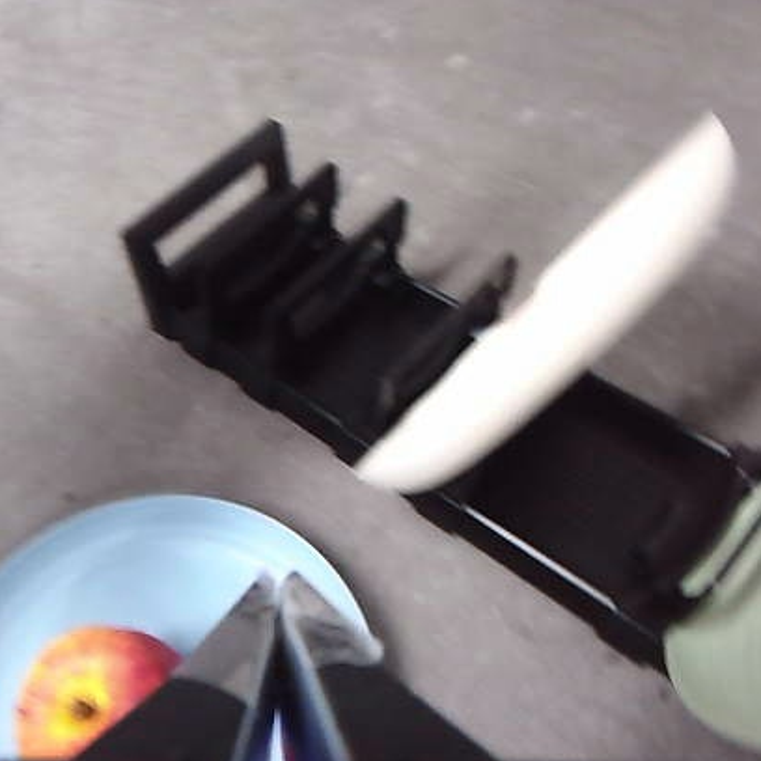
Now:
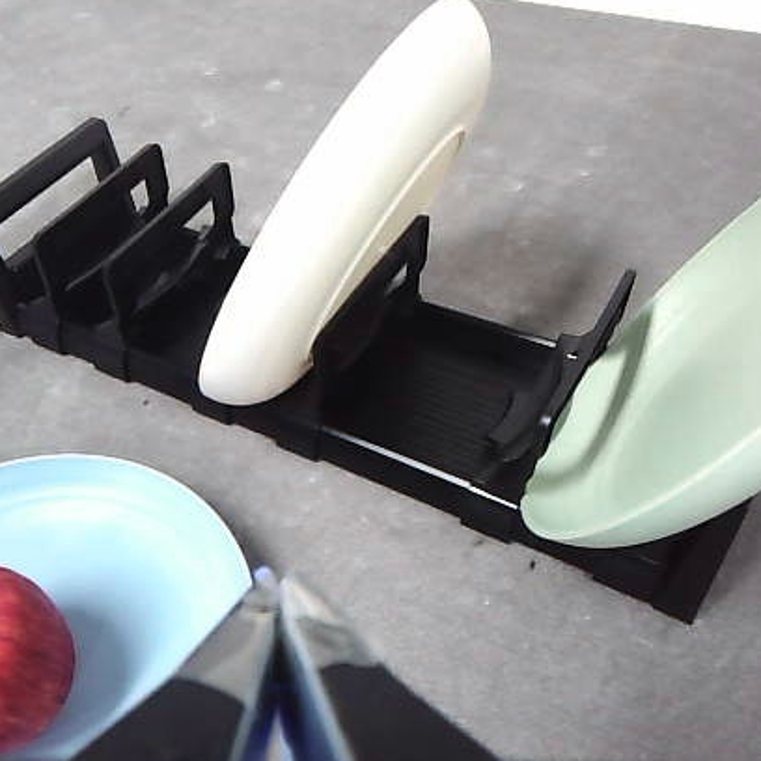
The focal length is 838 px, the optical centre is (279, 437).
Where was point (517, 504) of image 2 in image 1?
[659, 637]
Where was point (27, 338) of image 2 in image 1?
[176, 343]
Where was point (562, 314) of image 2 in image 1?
[735, 402]
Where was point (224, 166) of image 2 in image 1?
[399, 201]
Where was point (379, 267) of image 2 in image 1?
hidden
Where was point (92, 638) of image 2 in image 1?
hidden
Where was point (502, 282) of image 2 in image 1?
[677, 352]
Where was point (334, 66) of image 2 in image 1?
[525, 44]
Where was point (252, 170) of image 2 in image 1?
[421, 170]
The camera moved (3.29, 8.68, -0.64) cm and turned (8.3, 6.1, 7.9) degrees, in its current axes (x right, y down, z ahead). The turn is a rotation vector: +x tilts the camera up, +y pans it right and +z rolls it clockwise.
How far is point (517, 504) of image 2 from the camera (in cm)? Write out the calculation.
Match in image 1: (659, 637)
Lens distortion: small
With the camera's turn undone = (659, 637) rotated by (-8.3, -6.1, -7.9) degrees = (601, 709)
Disparity in y = 709 - 504 = 205 px
Pixels from centre = 709 - 437 = 272 px
Depth = (focal length * move down - pixels from centre * move ahead) / disparity = (838 * 8.68 - 272 * (-0.64)) / 205 = (7273.84 - (-174.08)) / 205 = 7447.92 / 205 = 36.3 cm
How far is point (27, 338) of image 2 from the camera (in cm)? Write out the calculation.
Match in image 1: (176, 343)
Lens distortion: small
With the camera's turn undone = (176, 343) rotated by (-8.3, -6.1, -7.9) degrees = (81, 485)
Disparity in y = 485 - 338 = 147 px
Pixels from centre = 485 - 437 = 48 px
Depth = (focal length * move down - pixels from centre * move ahead) / disparity = (838 * 8.68 - 48 * (-0.64)) / 147 = (7273.84 - (-30.72)) / 147 = 7304.56 / 147 = 49.7 cm
